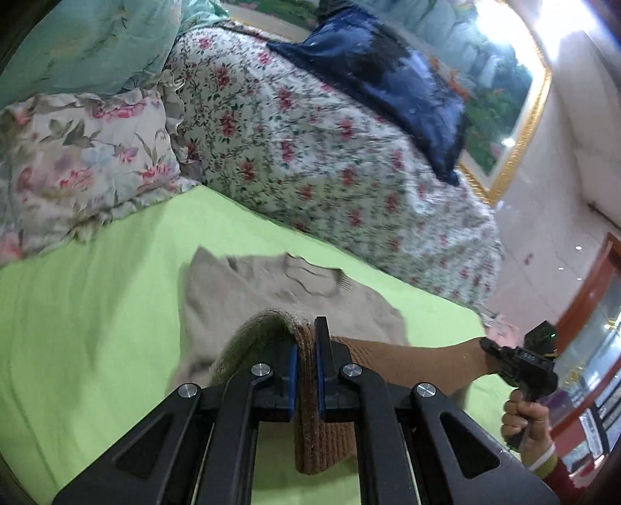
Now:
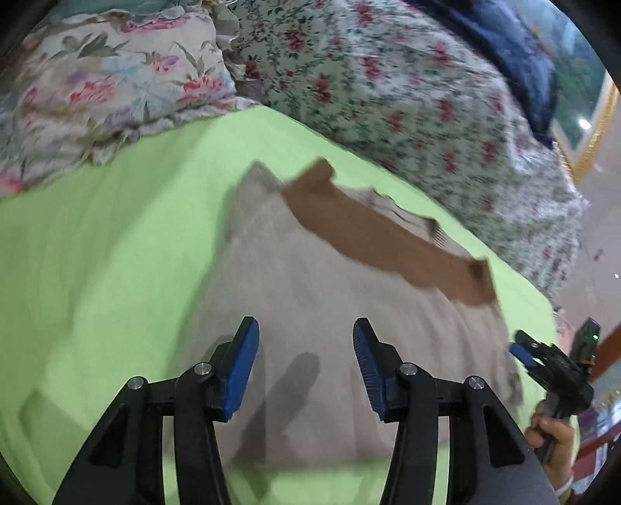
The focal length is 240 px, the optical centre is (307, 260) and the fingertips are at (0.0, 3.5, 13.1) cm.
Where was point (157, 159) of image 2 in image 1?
[129, 240]
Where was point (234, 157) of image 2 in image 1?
[184, 238]
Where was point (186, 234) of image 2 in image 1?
[160, 300]
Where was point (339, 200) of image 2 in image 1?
[261, 266]
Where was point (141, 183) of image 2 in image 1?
[122, 260]
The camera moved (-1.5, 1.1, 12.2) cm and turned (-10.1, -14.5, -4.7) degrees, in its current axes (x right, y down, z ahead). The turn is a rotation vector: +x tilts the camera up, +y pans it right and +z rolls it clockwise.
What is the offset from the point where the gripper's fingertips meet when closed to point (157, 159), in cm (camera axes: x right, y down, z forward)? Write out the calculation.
In image 1: (129, 240)
Lens distortion: too large to triangulate
Estimated depth ~ 21.9 cm
Right of the camera ~ -17.3 cm
Down from the camera ~ -11.7 cm
From the fingertips = (right, down, depth) - fingertips = (-17.3, -11.7, 21.9) - (0.0, 3.5, 13.1) = (-17.3, -15.2, 8.8) cm
Between the fingers? no
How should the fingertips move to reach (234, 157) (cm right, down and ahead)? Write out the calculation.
In image 1: (184, 238)
Lens distortion: too large to triangulate
Estimated depth ~ 26.5 cm
Right of the camera ~ -9.0 cm
Down from the camera ~ -12.6 cm
From the fingertips = (right, down, depth) - fingertips = (-9.0, -12.6, 26.5) - (0.0, 3.5, 13.1) = (-9.0, -16.1, 13.4) cm
Between the fingers? no
